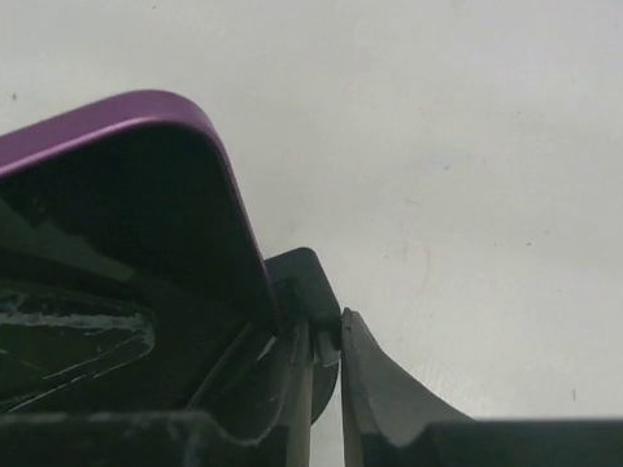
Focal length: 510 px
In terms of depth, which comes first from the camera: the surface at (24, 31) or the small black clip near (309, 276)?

The small black clip near (309, 276)

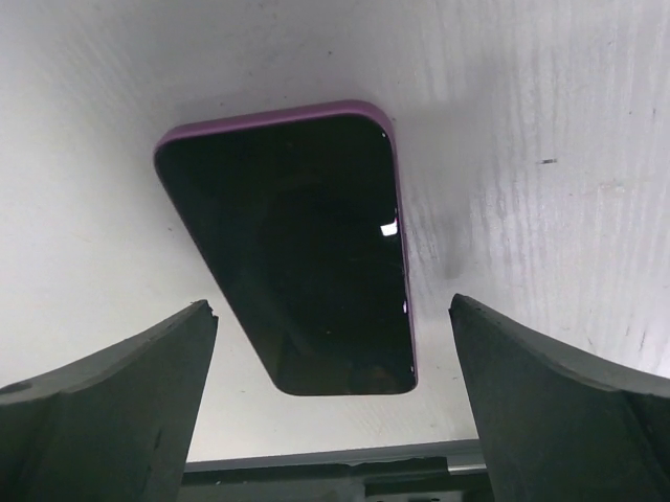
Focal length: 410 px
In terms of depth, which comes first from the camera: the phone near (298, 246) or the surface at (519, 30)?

The surface at (519, 30)

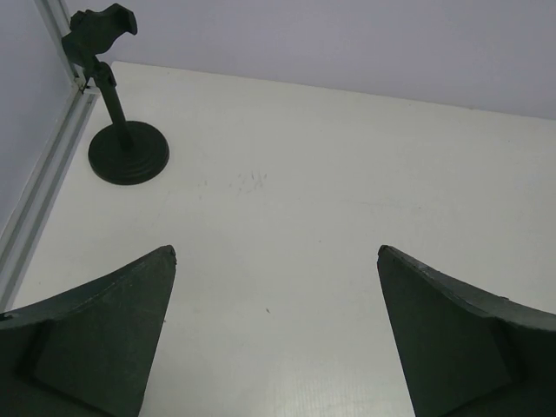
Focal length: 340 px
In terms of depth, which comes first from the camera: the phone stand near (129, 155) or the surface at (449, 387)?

The surface at (449, 387)

